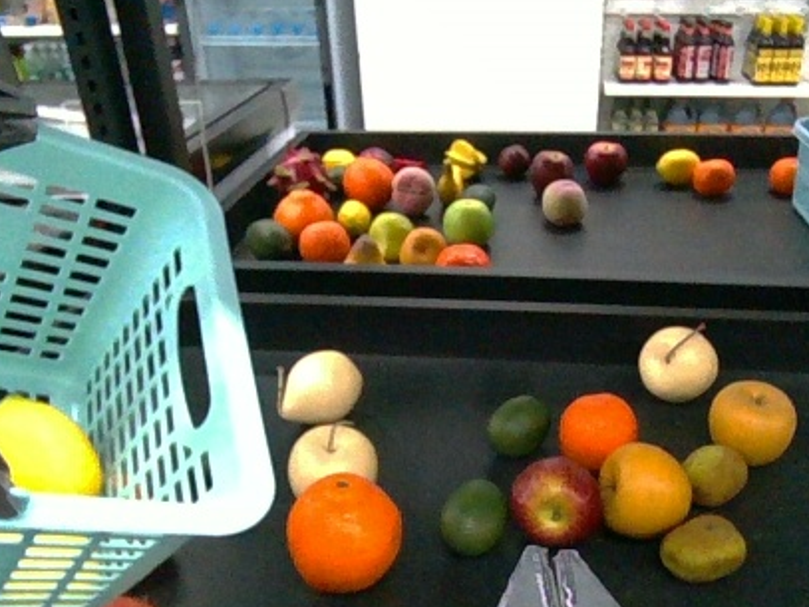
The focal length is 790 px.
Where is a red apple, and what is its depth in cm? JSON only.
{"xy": [555, 498], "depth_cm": 69.1}
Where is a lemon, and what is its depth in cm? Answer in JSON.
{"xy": [48, 450], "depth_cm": 50.4}
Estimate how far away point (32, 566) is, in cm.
38.8
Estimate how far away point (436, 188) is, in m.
1.52
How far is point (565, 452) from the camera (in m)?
0.81
